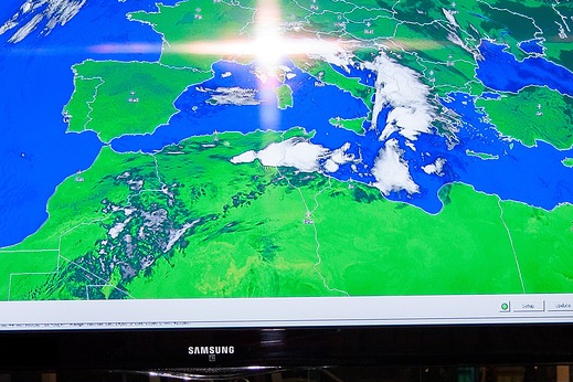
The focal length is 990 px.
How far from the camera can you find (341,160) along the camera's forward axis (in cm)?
201

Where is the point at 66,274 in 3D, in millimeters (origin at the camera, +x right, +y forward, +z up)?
(-438, 2027, -169)

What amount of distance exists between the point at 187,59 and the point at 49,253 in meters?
0.48

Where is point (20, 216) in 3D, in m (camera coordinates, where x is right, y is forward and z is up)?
(-0.53, 2.03, -0.05)

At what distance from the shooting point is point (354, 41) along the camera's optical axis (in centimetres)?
203

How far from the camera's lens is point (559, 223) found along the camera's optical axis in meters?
1.97

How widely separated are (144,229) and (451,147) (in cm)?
64

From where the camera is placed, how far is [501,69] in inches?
78.8

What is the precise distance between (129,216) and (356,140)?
1.58 ft

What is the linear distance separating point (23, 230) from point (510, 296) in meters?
0.99

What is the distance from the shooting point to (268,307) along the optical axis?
1998mm

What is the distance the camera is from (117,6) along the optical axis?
2.06 m

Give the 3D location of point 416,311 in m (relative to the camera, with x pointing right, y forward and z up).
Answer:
(0.26, 1.98, -0.24)

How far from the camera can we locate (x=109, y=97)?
2.04 m

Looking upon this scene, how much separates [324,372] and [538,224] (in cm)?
58

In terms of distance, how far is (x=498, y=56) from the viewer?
200cm

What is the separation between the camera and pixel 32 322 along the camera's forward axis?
2025 millimetres

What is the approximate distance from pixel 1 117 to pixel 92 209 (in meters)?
0.26
